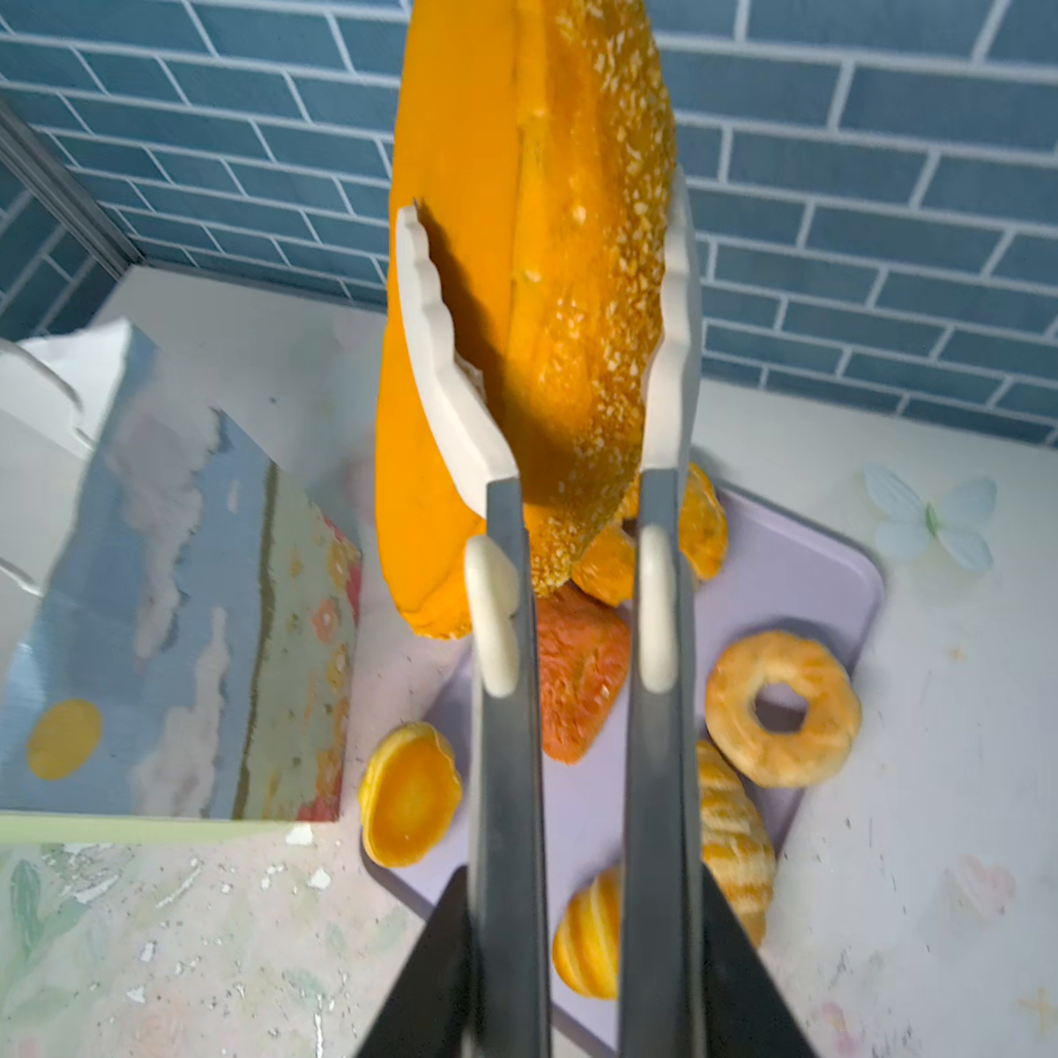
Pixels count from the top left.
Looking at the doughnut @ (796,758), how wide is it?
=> 0.102 m
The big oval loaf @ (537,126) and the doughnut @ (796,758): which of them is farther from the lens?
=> The doughnut
